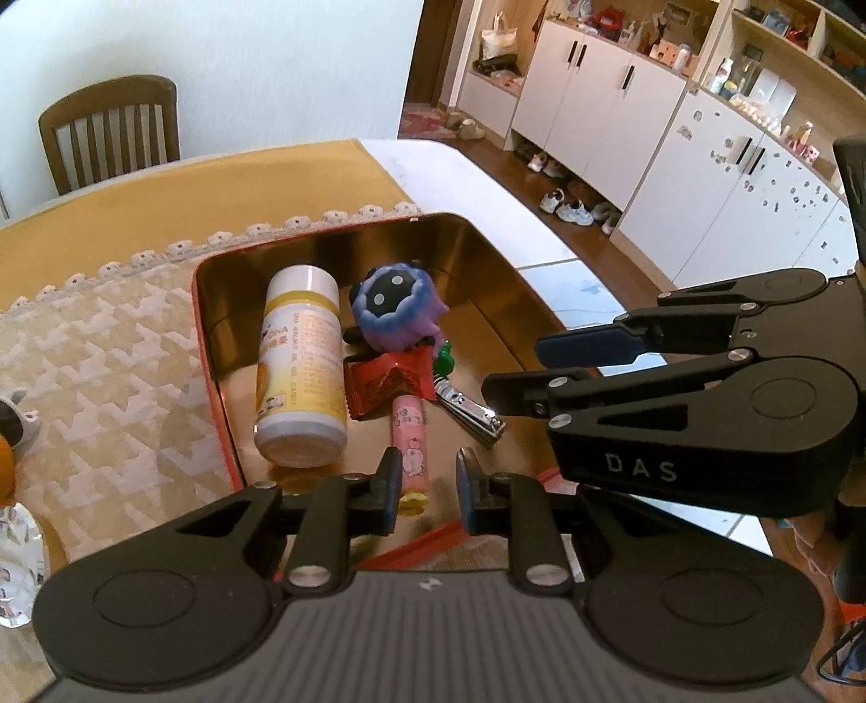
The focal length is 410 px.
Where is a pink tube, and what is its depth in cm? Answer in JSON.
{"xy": [407, 411], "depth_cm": 20.9}
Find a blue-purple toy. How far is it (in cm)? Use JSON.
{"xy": [398, 306], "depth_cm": 21.5}
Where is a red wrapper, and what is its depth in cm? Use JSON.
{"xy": [377, 382], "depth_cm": 21.4}
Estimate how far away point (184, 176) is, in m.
0.345
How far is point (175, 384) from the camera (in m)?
0.214
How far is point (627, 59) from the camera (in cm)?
136.8
